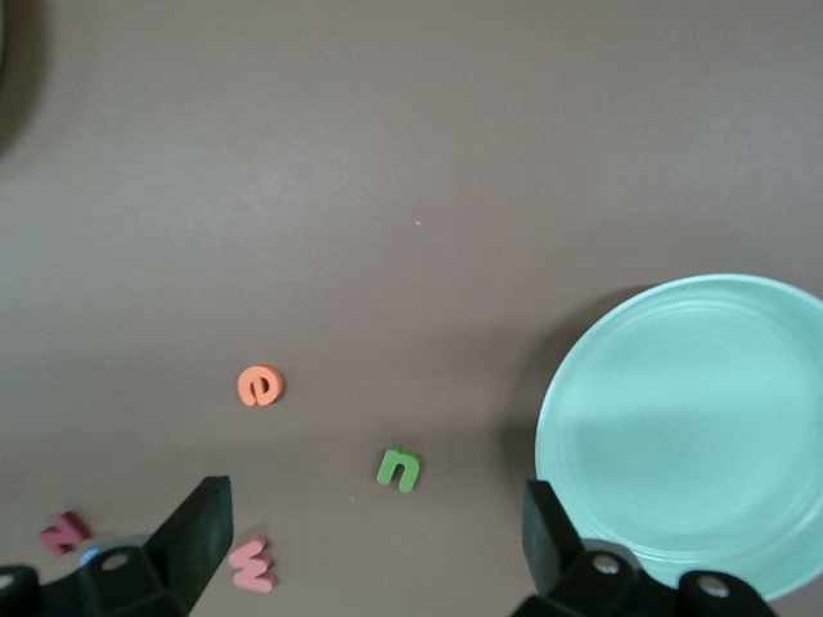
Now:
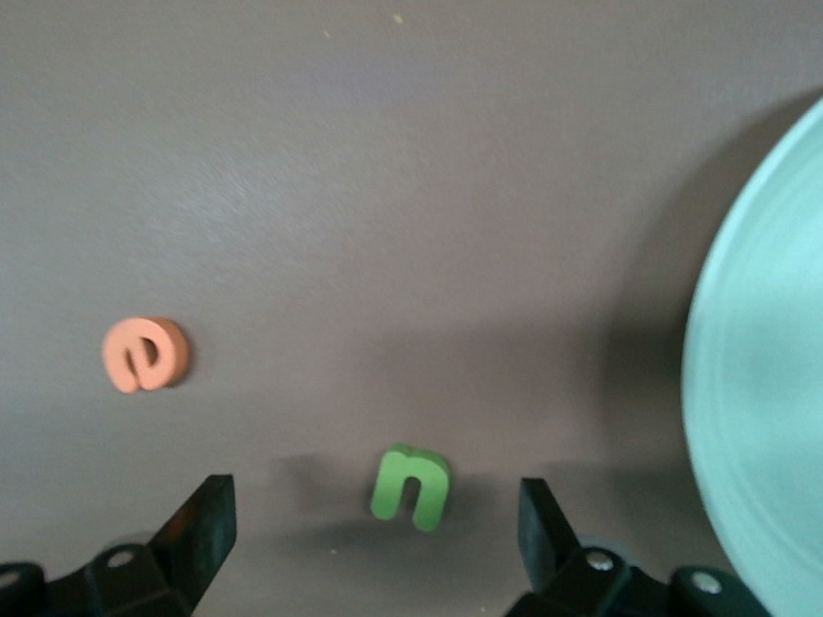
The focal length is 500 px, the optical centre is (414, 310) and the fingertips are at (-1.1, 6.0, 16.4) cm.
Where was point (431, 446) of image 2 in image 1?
[412, 448]
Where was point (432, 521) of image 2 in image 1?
[408, 487]
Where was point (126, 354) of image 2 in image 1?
[251, 385]
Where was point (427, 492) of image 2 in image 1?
[407, 473]
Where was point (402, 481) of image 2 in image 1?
[394, 466]
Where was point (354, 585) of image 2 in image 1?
[363, 518]
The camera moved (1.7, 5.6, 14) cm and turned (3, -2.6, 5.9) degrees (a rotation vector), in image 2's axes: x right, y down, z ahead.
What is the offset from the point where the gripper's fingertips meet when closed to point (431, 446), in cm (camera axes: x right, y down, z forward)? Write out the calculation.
In image 1: (412, 448)
Lens distortion: small
With the camera's turn undone = (412, 448) rotated by (-3, 2.6, -5.9) degrees = (451, 475)
Disparity in y = 475 - 446 = 29 px
Pixels from centre = 475 - 310 = 165 px
Depth = (focal length × move down - pixels from centre × move ahead) / disparity = (500 × 5.6 - 165 × 14) / 29 = (2800 - 2310) / 29 = 490 / 29 = 16.9 cm
Right of the camera = (x - centre x) × depth / focal length = (431 - 414) × 16.9 / 500 = 0.6 cm
Down from the camera = (y - centre y) × depth / focal length = (446 - 310) × 16.9 / 500 = 4.6 cm
Offset = (right, down, depth) - fingertips = (0.6, 4.6, 16.9) - (-1.1, 6.0, 16.4) = (1.7, -1.4, 0.5) cm
Is that point where the fingertips would close? maybe
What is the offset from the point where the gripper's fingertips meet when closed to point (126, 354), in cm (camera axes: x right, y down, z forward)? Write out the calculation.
In image 1: (251, 385)
Lens distortion: small
With the camera's turn undone = (251, 385) rotated by (-3, 2.6, -5.9) degrees = (284, 426)
Disparity in x = 284 - 126 = 158 px
Pixels from centre = 284 - 414 = -130 px
Depth = (focal length × move right - pixels from centre × move ahead) / disparity = (500 × 1.7 - (-130) × 14) / 158 = (850 - (-1820)) / 158 = 2670 / 158 = 16.9 cm
Right of the camera ≈ -9.9 cm
Down from the camera ≈ 1.5 cm
Offset = (right, down, depth) - fingertips = (-9.9, 1.5, 16.9) - (-1.1, 6.0, 16.4) = (-8.8, -4.5, 0.5) cm
Is that point where the fingertips would close? no
